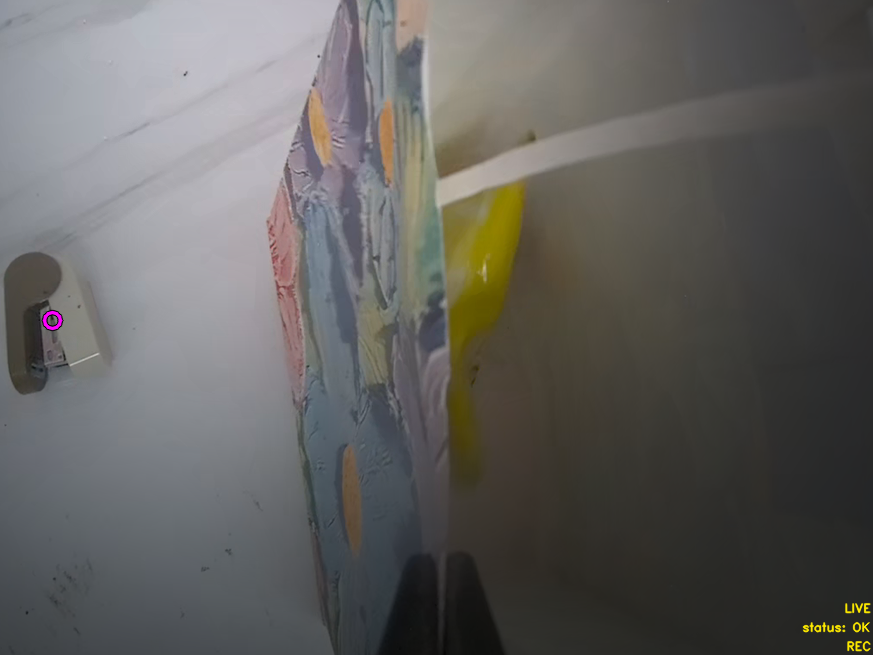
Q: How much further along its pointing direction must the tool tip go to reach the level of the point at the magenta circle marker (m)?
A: Around 0.197 m.
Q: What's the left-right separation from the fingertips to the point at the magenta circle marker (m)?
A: Left: 0.198 m.
